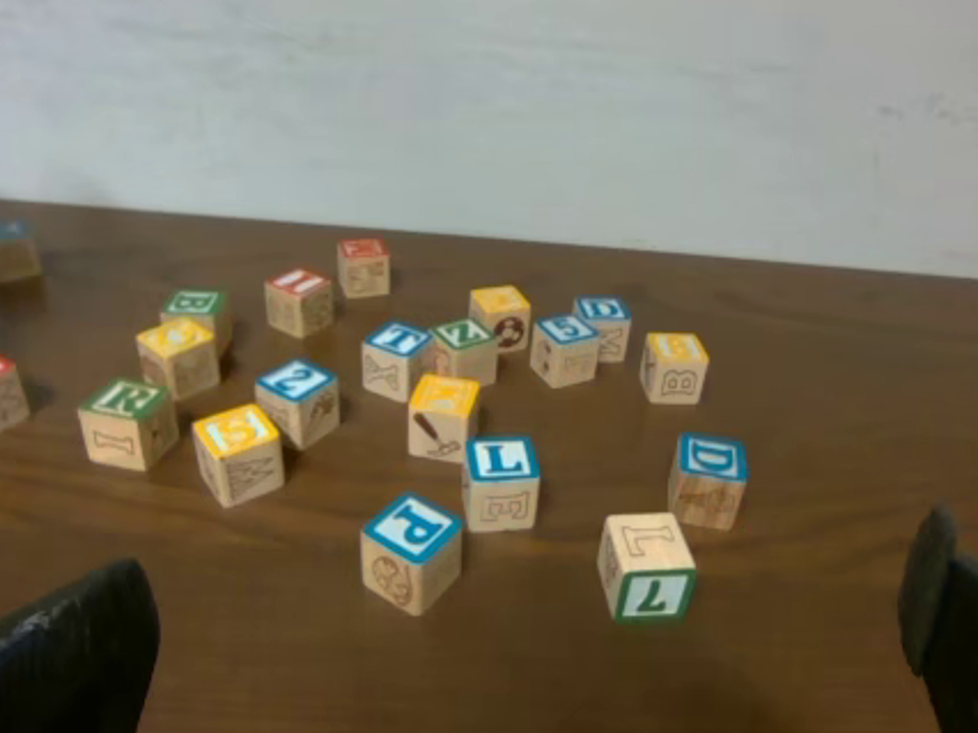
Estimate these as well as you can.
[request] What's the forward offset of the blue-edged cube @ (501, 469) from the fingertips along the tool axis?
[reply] 201 mm
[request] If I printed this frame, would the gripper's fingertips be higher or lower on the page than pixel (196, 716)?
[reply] higher
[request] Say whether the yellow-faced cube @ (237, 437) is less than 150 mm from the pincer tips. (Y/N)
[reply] N
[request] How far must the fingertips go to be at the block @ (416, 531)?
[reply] 198 mm
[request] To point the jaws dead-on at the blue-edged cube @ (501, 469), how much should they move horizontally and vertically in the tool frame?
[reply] left: 11 mm, then down: 108 mm
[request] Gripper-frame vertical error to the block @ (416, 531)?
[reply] down: 109 mm
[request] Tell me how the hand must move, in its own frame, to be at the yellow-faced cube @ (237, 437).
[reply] left: 128 mm, then down: 99 mm, then forward: 212 mm
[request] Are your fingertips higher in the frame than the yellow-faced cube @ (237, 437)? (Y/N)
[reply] N
